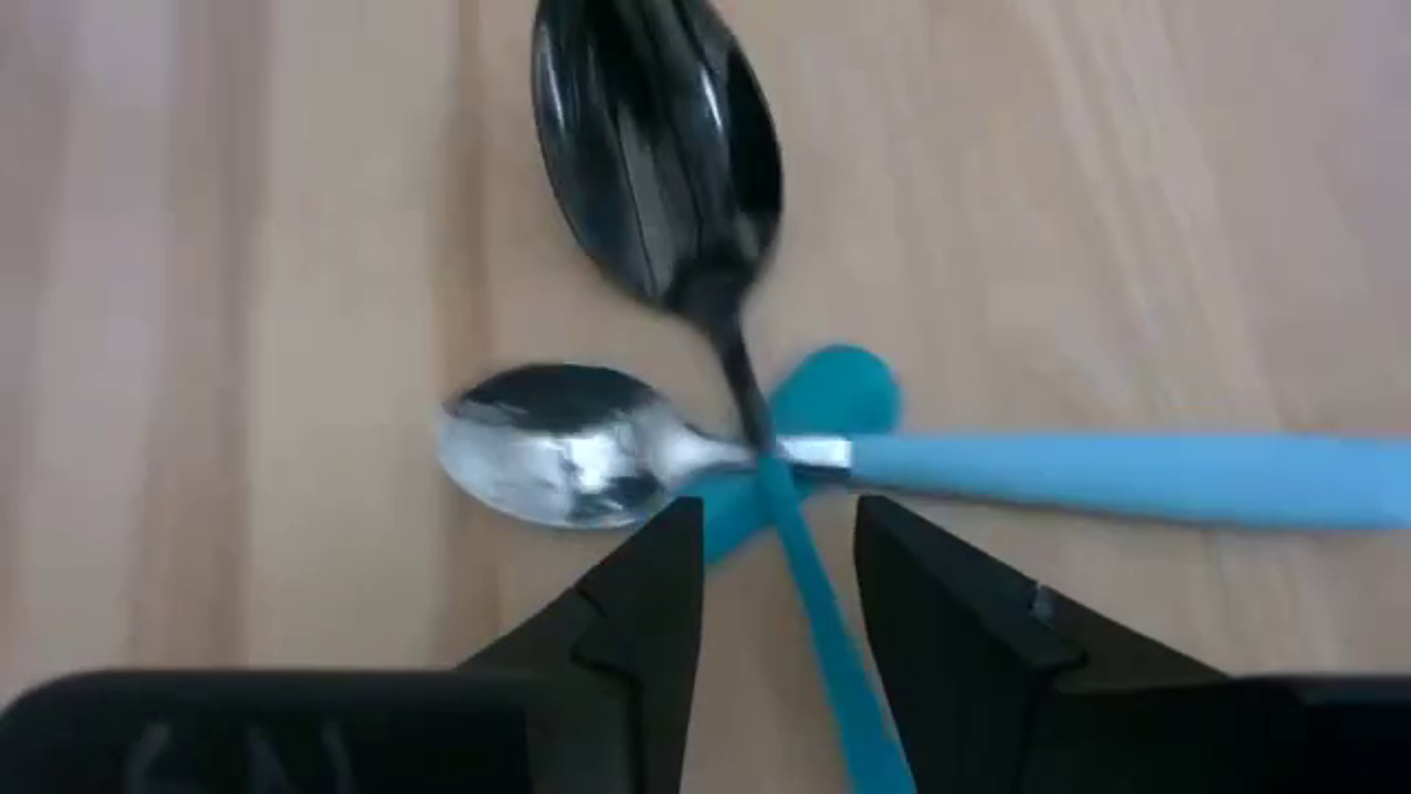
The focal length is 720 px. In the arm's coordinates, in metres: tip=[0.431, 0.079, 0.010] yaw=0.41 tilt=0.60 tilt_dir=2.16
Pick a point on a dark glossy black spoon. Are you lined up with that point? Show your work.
Dark glossy black spoon: pixel (655, 159)
Going straight down, the gripper lands at: (779, 528)
Error right in the picture: about -0.019 m
Error up in the picture: about 0.061 m
Picture right, in the arm's axes = (cos(yaw), sin(yaw)) = (cos(0.41), sin(0.41)) = (0.917, 0.399)
Picture up, in the arm's axes = (-sin(yaw), cos(yaw)) = (-0.399, 0.917)
Move = error right * picture right + error up * picture up = -0.019 * (0.917, 0.399) + 0.061 * (-0.399, 0.917) = (-0.042, 0.048) m
Goal = tip + move = (0.431, 0.079) + (-0.042, 0.048) = (0.389, 0.127) m
Distance to move = sqrt((-0.042)^2 + 0.048^2) = 0.064 m
Lined up (within 0.02 m)? 0.064 >= 0.02, so no
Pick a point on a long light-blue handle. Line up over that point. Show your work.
Long light-blue handle: pixel (1103, 475)
Going straight down, the gripper lands at: (779, 528)
Error right in the picture: about 0.052 m
Error up in the picture: about 0.008 m
Picture right, in the arm's axes = (cos(yaw), sin(yaw)) = (cos(0.41), sin(0.41)) = (0.917, 0.399)
Picture up, in the arm's axes = (-sin(yaw), cos(yaw)) = (-0.399, 0.917)
Move = error right * picture right + error up * picture up = 0.052 * (0.917, 0.399) + 0.008 * (-0.399, 0.917) = (0.044, 0.028) m
Goal = tip + move = (0.431, 0.079) + (0.044, 0.028) = (0.475, 0.107) m
Distance to move = sqrt(0.044^2 + 0.028^2) = 0.052 m
Already lined up (within 0.02 m)? 0.052 >= 0.02, so no
